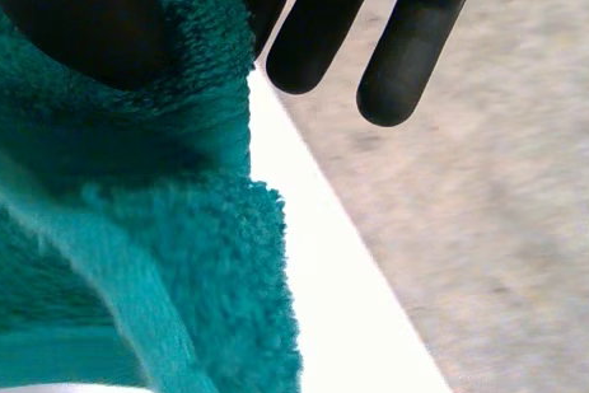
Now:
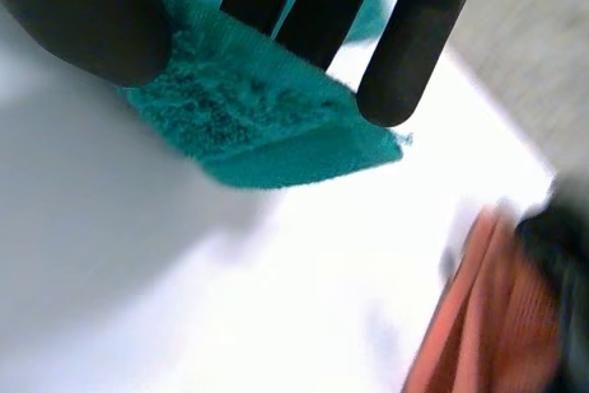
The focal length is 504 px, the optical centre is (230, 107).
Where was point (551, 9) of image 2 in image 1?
[478, 276]
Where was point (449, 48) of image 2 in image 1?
[388, 287]
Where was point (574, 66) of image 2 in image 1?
[495, 332]
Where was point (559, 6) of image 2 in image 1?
[485, 276]
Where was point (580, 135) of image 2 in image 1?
out of view
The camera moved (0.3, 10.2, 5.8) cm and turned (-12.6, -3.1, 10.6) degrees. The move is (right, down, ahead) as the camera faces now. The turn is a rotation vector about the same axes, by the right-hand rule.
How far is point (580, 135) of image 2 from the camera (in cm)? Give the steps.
Match in image 1: out of view, so can't triangulate
Estimated depth ≈ 50.0 cm
